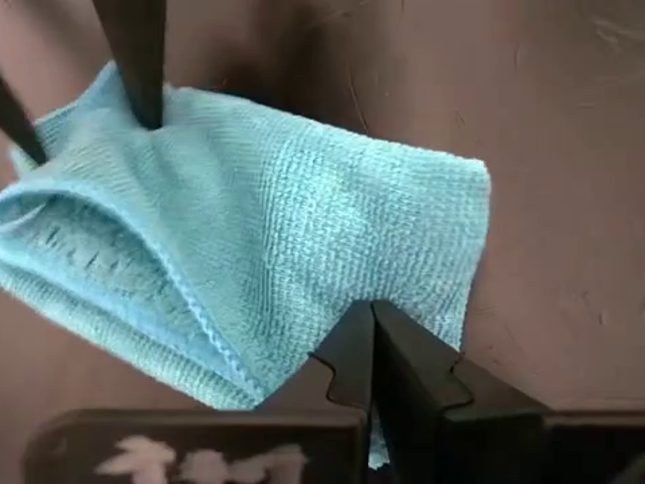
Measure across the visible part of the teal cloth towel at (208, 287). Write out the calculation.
Real size: about 9.3 cm
Edge pixels: (182, 390), (257, 105)
Size in pixels = sqrt((257 - 182)^2 + (390 - 105)^2) = 295 px
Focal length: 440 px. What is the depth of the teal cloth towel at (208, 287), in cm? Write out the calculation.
Depth = focal length * real size / size in pixels = 440 * 9.3 / 295 = 13.9 cm
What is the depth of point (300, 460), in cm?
3.5
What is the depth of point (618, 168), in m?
0.118
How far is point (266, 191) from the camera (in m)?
0.134
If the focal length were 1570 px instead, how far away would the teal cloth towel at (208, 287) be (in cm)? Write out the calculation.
Depth = focal length * real size / size in pixels = 1570 * 9.3 / 295 = 49.5 cm
